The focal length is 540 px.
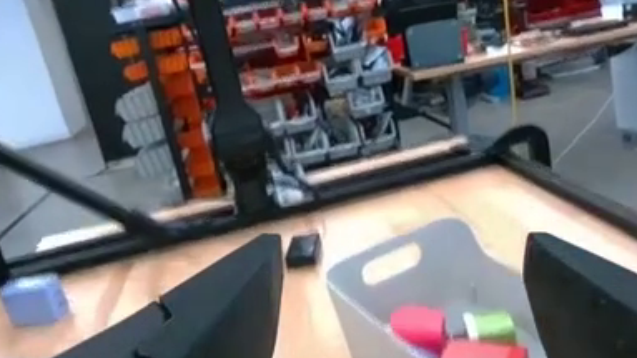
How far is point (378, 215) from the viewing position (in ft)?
2.36

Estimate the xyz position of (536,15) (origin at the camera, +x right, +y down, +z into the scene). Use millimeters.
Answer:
(1988, -1488, 4751)

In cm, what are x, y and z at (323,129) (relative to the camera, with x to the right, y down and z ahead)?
(2.6, -23.7, 254.4)

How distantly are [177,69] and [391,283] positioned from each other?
2562 millimetres

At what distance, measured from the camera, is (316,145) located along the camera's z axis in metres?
2.54

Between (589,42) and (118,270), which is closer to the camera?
(118,270)

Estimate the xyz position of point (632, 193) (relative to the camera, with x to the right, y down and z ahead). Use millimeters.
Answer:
(1544, 74, 2549)

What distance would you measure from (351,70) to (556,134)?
6.331 feet

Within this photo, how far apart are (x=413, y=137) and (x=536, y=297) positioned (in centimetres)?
382.0

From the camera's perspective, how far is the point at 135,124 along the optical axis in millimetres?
2940

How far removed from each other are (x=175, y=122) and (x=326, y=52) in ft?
3.15

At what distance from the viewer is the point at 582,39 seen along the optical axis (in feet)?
8.02

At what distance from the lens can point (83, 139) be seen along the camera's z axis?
5.25 m

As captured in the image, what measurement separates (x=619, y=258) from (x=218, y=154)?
1.614ft

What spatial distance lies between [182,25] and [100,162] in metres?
2.29

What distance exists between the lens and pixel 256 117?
2.393 ft

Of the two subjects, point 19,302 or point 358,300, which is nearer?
point 358,300

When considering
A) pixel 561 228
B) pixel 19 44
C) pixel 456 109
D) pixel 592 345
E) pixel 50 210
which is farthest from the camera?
pixel 19 44

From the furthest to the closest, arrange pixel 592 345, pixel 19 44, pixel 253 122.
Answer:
1. pixel 19 44
2. pixel 253 122
3. pixel 592 345

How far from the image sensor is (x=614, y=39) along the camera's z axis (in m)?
2.45

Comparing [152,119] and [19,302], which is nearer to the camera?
[19,302]

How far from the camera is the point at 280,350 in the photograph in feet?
1.57

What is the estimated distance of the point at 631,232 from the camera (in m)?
0.52
